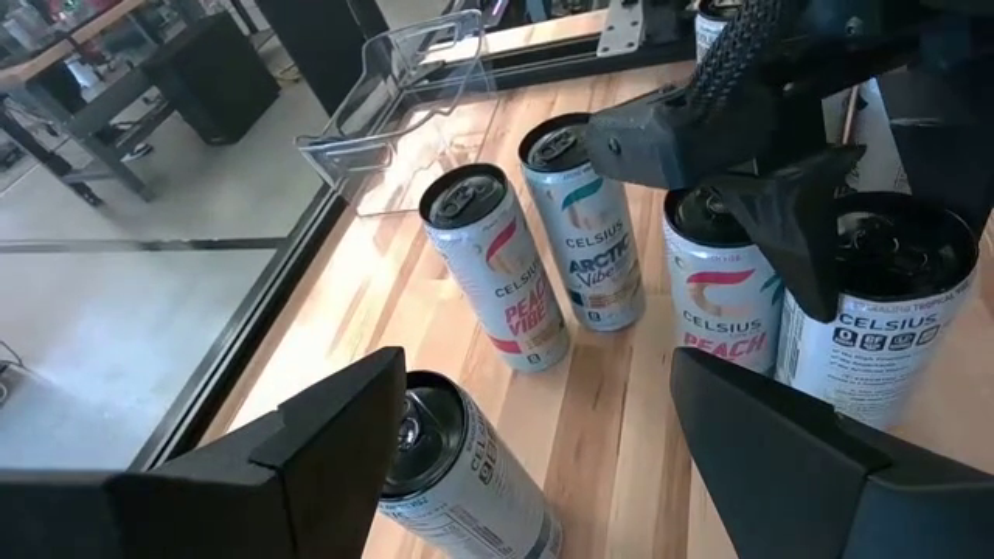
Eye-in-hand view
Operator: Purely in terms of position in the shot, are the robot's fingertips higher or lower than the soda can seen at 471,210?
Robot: Lower.
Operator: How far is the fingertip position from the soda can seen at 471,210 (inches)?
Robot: ~7.2 inches.
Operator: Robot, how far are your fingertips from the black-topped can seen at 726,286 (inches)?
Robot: ~5.6 inches.
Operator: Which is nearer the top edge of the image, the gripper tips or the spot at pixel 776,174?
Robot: The spot at pixel 776,174.
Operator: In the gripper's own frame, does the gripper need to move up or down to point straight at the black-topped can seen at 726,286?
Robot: Down.
